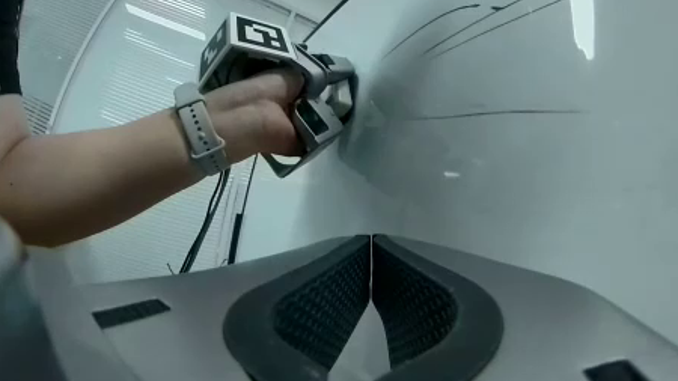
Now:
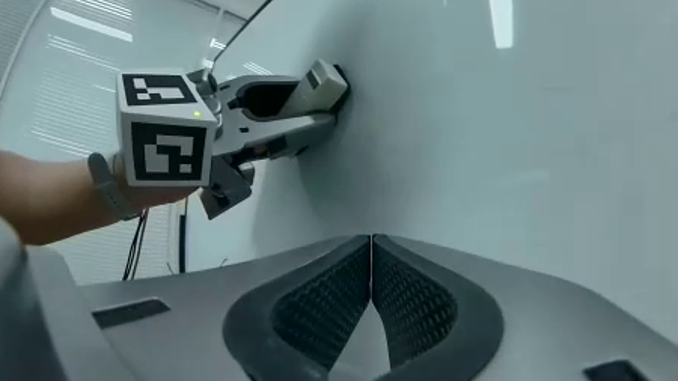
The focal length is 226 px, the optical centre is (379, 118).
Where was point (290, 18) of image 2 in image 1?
[379, 12]
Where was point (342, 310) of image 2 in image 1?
on the gripper
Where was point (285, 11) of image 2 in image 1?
[372, 4]
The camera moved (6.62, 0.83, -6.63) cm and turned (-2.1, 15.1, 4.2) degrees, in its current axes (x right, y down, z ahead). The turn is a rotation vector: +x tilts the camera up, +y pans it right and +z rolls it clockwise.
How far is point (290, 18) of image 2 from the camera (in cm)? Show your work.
Match in image 1: (379, 12)
Lens distortion: too large to triangulate
Estimated depth: about 38.7 cm
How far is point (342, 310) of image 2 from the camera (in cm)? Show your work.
Match in image 1: it moves with the camera, so can't triangulate
Estimated depth: about 7.6 cm
